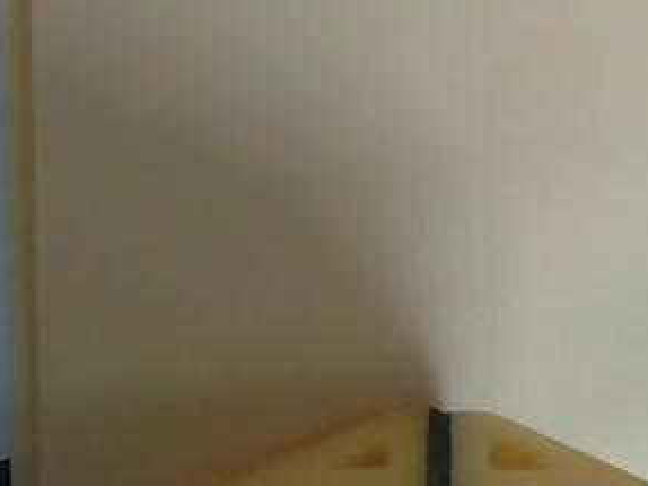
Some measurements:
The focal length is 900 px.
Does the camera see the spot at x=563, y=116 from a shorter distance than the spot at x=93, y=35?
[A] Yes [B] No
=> [B]
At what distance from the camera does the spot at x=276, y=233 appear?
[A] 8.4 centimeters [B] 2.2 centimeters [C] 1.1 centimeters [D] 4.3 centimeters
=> [A]
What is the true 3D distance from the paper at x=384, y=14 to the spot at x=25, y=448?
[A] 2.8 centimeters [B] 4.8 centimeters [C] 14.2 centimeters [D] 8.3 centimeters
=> [B]
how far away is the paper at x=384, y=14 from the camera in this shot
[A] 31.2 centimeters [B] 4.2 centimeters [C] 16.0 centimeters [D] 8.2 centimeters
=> [D]
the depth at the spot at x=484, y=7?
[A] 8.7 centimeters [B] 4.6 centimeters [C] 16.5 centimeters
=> [A]
